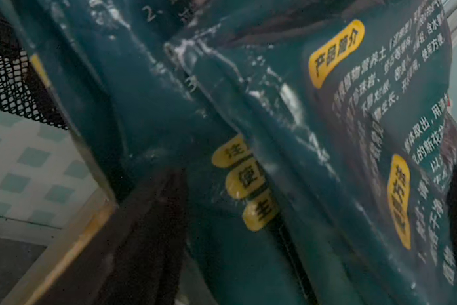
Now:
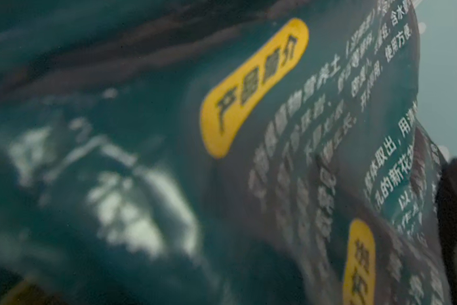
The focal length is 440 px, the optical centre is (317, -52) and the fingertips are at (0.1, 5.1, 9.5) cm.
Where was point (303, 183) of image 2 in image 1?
[361, 125]
